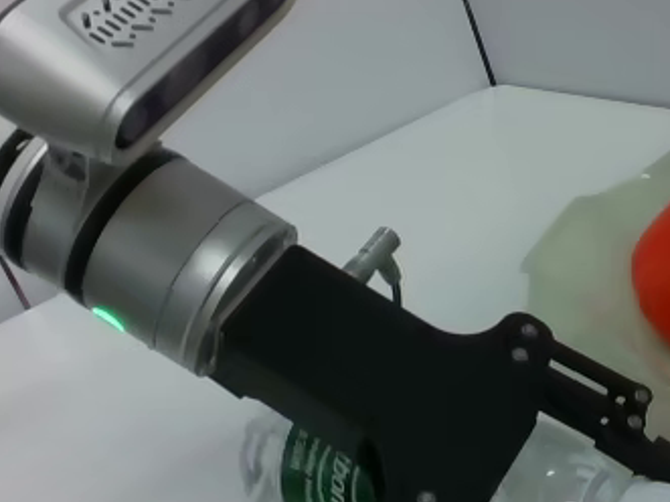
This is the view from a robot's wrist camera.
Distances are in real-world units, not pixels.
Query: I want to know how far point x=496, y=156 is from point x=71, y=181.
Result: roughly 20.6in
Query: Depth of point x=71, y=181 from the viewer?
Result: roughly 13.9in
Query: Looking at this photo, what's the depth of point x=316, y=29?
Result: roughly 37.2in
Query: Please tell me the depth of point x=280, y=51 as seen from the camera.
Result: roughly 36.9in
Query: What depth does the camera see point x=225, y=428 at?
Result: roughly 24.2in
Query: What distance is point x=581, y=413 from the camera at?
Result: roughly 14.6in
